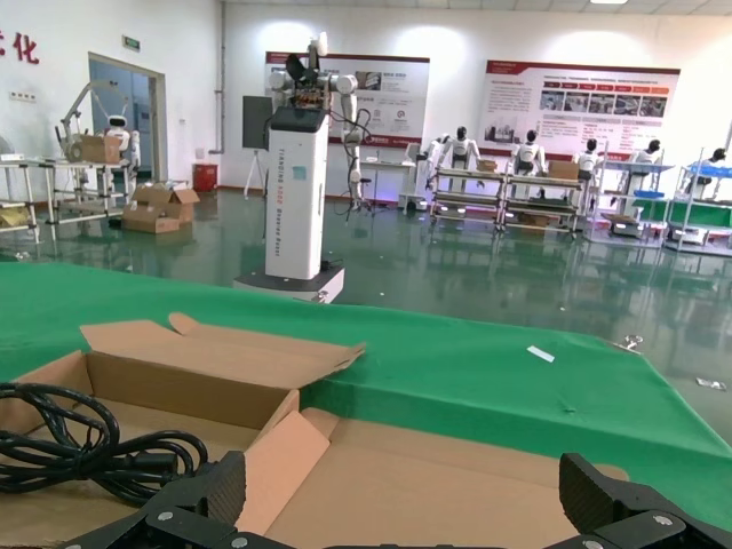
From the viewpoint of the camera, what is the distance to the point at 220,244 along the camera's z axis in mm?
4355

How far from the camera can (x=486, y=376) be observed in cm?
58.9

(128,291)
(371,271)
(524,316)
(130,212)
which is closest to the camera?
(128,291)

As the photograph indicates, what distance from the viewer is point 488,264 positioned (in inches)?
167.97

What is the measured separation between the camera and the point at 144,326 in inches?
24.39

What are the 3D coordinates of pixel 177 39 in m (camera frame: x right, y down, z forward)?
(-2.593, -3.236, 6.035)

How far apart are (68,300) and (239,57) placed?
676.0 cm

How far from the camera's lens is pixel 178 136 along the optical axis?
20.775ft

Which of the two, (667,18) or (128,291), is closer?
(128,291)

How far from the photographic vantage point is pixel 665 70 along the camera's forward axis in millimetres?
5546

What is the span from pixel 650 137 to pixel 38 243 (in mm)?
6943

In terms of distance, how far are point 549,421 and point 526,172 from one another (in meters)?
5.69

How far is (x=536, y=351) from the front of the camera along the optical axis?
0.68 m

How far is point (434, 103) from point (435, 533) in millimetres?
6405

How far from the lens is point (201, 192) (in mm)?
6772

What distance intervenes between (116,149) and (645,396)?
5323 mm

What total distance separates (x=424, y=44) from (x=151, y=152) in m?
4.00

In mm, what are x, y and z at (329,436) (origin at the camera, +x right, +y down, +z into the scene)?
(-39, 161, 453)

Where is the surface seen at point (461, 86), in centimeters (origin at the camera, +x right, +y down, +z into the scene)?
(125.8, -258.4, 603.8)

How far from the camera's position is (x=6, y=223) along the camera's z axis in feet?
12.79

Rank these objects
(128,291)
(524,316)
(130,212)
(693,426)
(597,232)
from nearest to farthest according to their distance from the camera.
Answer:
(693,426) < (128,291) < (524,316) < (130,212) < (597,232)

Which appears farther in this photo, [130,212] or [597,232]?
[597,232]
